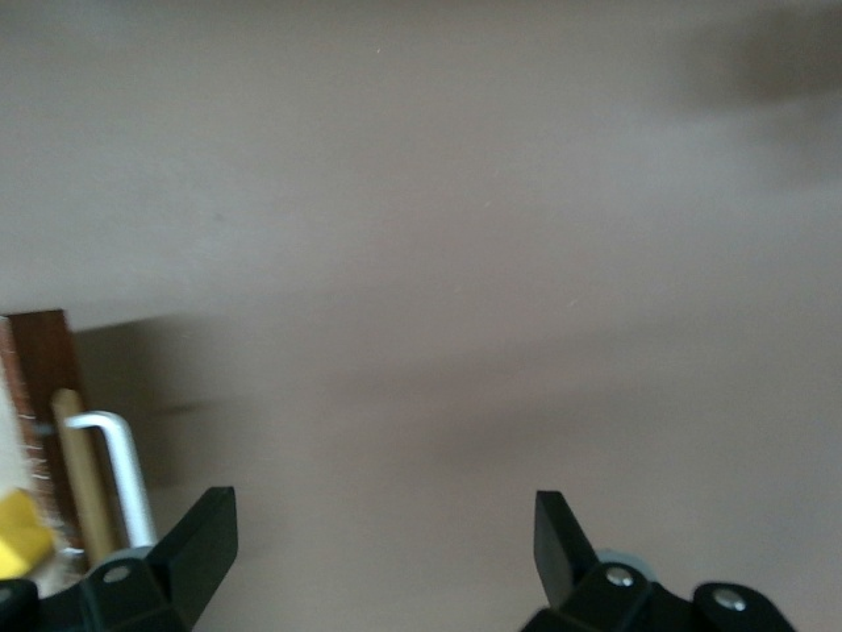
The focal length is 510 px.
| tool-frame planar end effector move to the yellow block near (24, 539) | 272 mm to the left, 119 mm down. |
| the yellow block near (24, 539) along-axis offset from the fingertips | 186 mm. |
